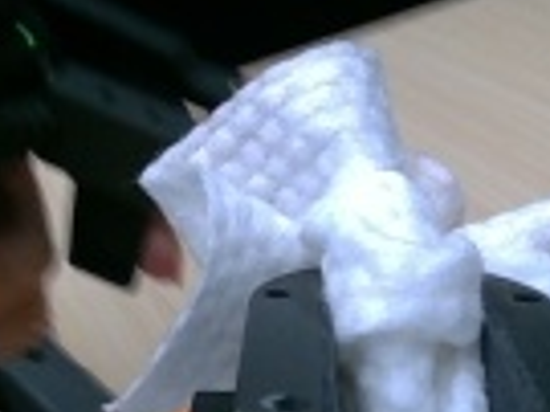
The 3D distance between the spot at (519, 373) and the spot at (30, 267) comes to 5.5 inches.
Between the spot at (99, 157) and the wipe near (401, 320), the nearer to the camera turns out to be the wipe near (401, 320).
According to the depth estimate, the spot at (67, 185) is 18.3 inches from the camera.
